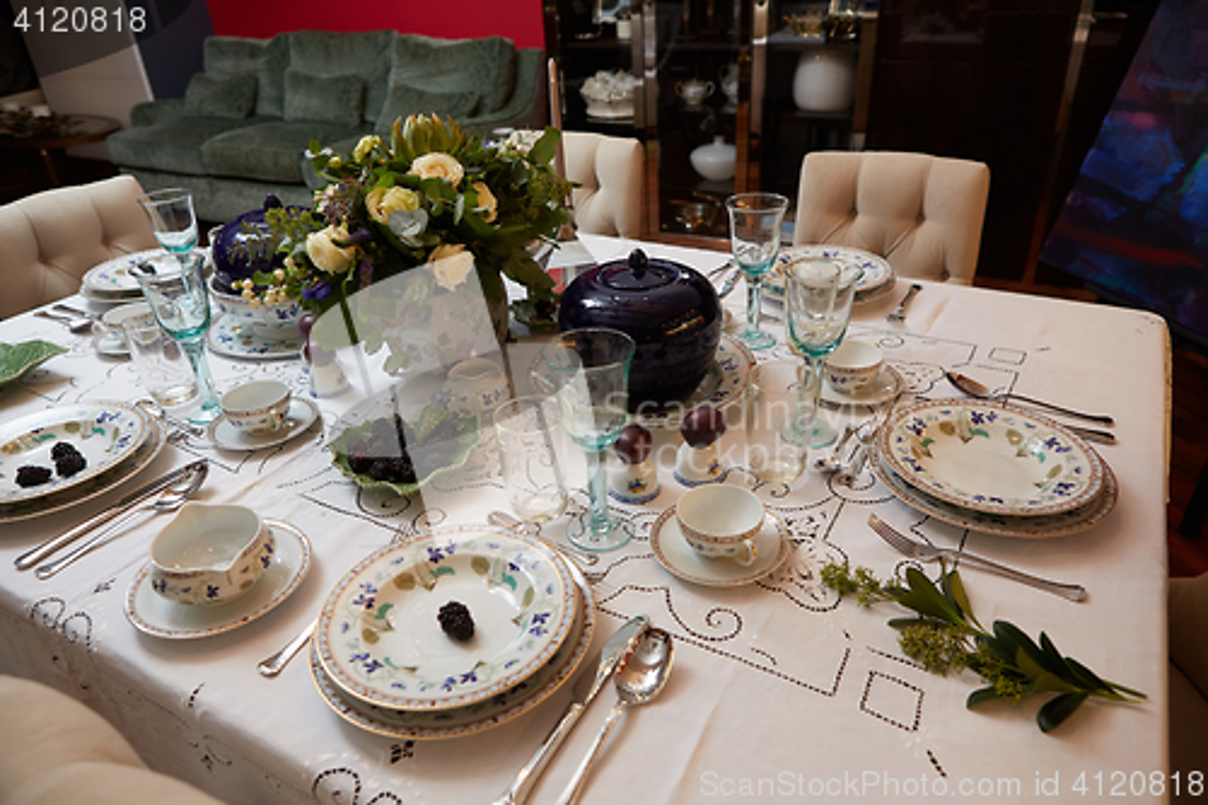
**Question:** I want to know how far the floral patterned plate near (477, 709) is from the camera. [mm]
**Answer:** 744 mm.

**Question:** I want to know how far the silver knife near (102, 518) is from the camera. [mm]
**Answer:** 986 mm.

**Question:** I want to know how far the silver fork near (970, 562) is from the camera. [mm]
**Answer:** 867 mm.

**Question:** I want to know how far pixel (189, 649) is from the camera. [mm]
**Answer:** 825 mm.

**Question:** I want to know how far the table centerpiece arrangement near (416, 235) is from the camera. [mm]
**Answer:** 1047 mm.

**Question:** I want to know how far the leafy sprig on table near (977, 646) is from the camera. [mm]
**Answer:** 776 mm.

